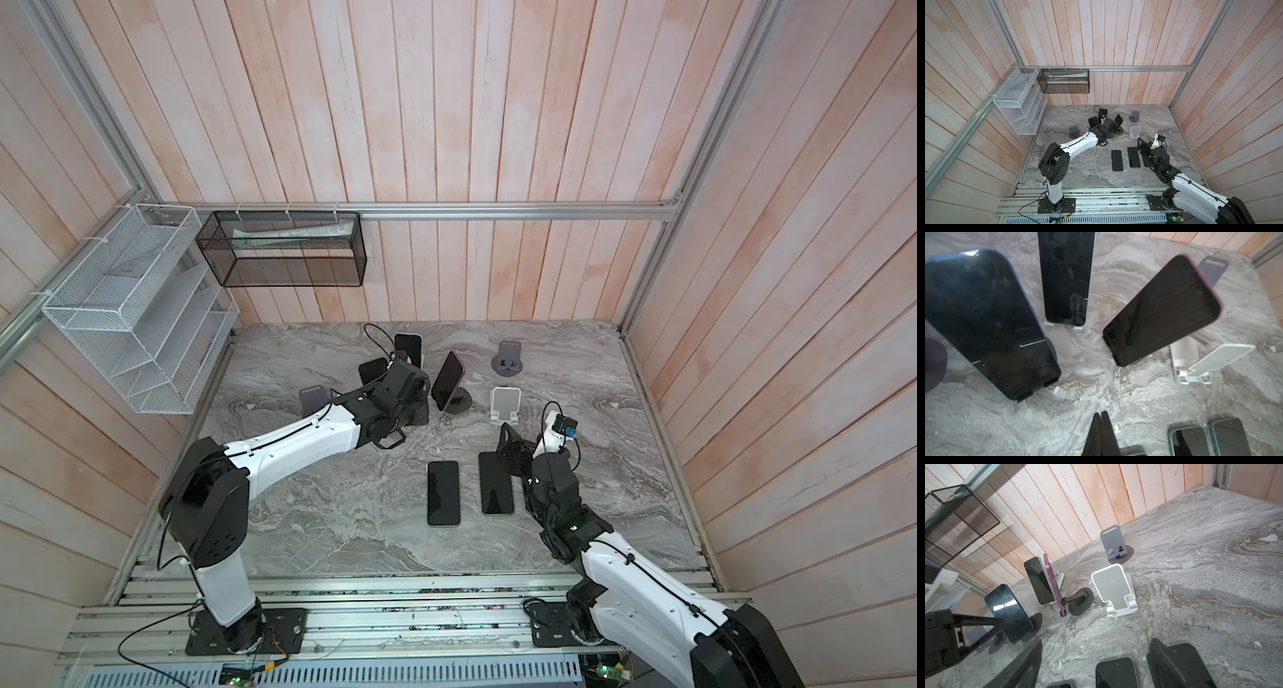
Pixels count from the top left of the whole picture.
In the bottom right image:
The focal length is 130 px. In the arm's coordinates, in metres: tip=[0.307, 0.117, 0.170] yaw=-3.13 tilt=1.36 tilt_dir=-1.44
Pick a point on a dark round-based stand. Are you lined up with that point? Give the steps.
Dark round-based stand: at (1079, 601)
Going straight down, the gripper lands at: (1147, 685)
Offset right in the picture ≈ -0.129 m
Offset up in the picture ≈ 0.184 m
Picture right, in the arm's axes = (cos(yaw), sin(yaw)) = (cos(-3.13), sin(-3.13)) = (-1.000, -0.012)
Picture up, in the arm's axes = (-sin(yaw), cos(yaw)) = (0.012, -1.000)
Move = offset right × picture right + offset up × picture up = -0.129 × (-1.000, -0.012) + 0.184 × (0.012, -1.000) = (0.131, -0.182) m
New position = tip + move = (0.307, 0.117) + (0.131, -0.182) = (0.438, -0.065) m
Distance to move = √(0.131² + (-0.182)²) = 0.224 m
Lined up (within 0.02 m)? 0.224 ≥ 0.02, so no
